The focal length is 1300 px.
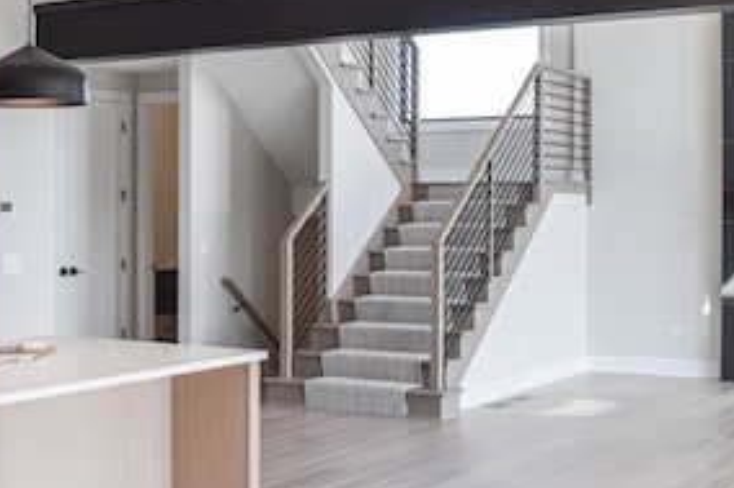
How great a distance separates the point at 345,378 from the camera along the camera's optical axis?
30.7 ft

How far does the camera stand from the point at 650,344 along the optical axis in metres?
11.4

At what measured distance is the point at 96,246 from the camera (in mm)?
10338

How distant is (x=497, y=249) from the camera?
10.2m

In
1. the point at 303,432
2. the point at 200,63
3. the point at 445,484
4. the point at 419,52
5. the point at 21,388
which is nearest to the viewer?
the point at 21,388

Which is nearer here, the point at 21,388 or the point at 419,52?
the point at 21,388

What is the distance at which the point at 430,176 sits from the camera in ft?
39.8

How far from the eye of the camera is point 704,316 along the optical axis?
11220 mm

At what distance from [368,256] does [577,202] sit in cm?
203

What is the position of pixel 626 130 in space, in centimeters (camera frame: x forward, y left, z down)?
(1141, -221, -98)

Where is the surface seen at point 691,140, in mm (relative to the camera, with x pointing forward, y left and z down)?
(11195, -2689, -867)

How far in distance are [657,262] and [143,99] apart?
4573 millimetres

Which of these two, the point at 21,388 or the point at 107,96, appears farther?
the point at 107,96

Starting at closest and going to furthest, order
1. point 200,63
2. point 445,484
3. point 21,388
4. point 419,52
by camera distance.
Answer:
point 21,388 < point 445,484 < point 200,63 < point 419,52

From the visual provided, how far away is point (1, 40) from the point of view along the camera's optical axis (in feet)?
24.8

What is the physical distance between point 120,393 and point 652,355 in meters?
7.42

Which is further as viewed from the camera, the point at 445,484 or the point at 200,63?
the point at 200,63

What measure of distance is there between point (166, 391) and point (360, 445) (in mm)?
2854

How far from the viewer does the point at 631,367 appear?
37.7 feet

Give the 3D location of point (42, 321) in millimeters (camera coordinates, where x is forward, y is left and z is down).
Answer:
(7864, 2004, 482)

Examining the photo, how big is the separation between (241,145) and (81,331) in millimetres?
1993

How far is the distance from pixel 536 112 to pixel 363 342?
8.11 feet

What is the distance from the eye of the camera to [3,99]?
4.68 m
